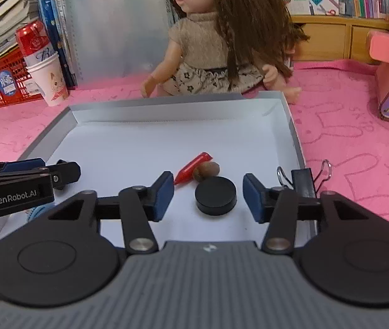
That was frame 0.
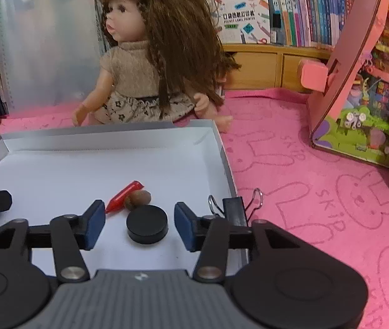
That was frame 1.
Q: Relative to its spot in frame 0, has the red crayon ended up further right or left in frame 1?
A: left
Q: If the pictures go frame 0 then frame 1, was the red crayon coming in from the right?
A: yes
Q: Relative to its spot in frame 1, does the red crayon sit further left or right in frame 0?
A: right
